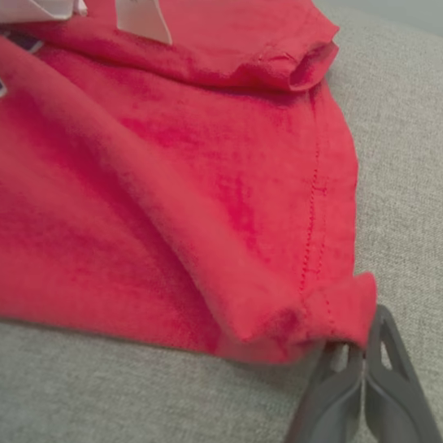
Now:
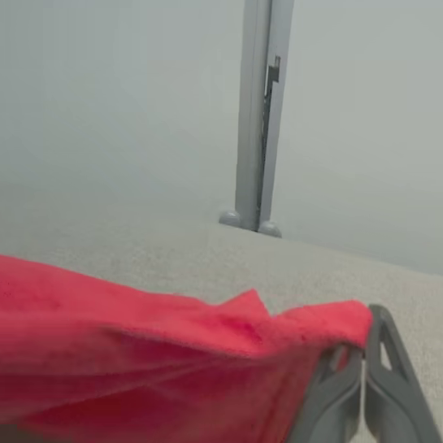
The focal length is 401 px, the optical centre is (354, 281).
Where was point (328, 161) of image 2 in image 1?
out of view
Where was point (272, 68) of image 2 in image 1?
out of view
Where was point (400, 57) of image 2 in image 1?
out of view
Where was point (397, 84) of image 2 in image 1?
out of view
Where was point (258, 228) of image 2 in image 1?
hidden
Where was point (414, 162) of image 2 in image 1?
out of view
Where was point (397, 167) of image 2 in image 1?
out of view
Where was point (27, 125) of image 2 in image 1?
out of view
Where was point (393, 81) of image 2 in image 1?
out of view
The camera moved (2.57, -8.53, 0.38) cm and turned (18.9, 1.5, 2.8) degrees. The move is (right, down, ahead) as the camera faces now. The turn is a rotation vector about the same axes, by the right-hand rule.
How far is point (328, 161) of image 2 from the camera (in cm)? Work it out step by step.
In image 1: out of view, so can't triangulate
Depth by eye ≈ 65.5 cm
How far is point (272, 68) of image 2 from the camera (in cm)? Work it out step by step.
In image 1: out of view, so can't triangulate
Depth by eye ≈ 60.1 cm
